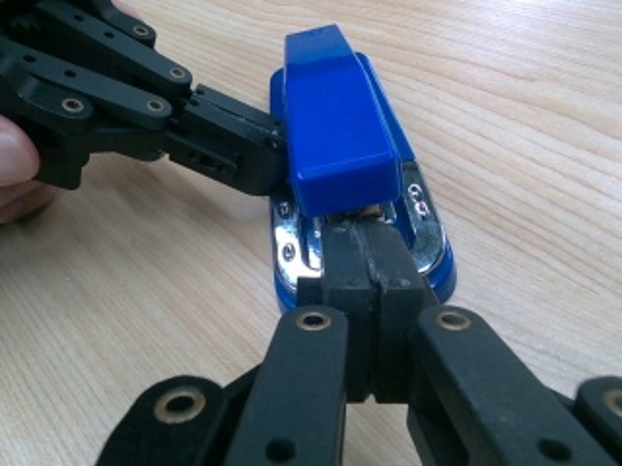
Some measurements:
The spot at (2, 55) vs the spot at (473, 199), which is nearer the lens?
The spot at (2, 55).
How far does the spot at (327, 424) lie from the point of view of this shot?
2.0 inches.
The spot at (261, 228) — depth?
6.4 inches.
